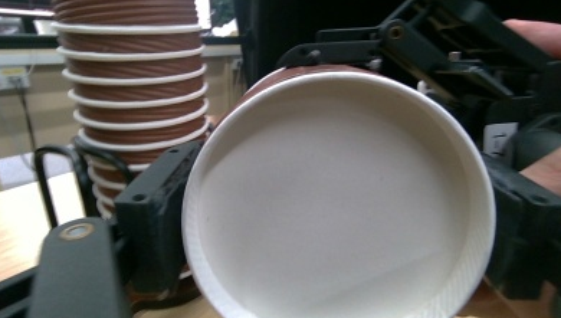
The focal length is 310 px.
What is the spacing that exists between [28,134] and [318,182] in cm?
155.3

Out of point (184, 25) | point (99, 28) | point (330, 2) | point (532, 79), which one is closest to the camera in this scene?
point (532, 79)

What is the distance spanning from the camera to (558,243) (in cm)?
6.7

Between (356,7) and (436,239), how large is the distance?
1.34 metres

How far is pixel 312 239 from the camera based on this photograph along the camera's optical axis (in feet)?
0.27

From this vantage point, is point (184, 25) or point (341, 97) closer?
point (341, 97)

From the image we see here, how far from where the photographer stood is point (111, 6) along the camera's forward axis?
165 mm

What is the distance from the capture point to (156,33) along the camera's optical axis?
6.95 inches

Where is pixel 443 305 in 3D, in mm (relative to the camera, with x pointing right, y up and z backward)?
(41, -36, -76)

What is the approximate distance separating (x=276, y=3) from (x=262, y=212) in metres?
1.56

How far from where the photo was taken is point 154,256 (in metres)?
0.07

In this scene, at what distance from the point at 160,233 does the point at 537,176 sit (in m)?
0.12

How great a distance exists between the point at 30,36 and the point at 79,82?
96.3 cm

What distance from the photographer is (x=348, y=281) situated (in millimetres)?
82

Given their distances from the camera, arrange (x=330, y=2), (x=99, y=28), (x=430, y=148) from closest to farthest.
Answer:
(x=430, y=148) < (x=99, y=28) < (x=330, y=2)

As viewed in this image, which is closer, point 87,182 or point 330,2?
point 87,182

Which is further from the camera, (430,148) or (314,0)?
(314,0)

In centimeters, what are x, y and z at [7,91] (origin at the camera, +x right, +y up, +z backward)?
(-101.1, 25.1, -117.2)

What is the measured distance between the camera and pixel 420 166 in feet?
0.26

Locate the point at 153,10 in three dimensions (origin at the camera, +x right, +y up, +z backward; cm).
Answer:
(-7.0, 8.2, -17.2)

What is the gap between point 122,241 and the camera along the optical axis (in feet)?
0.24

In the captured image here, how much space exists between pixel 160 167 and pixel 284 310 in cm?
5.2

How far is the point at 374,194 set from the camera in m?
0.08
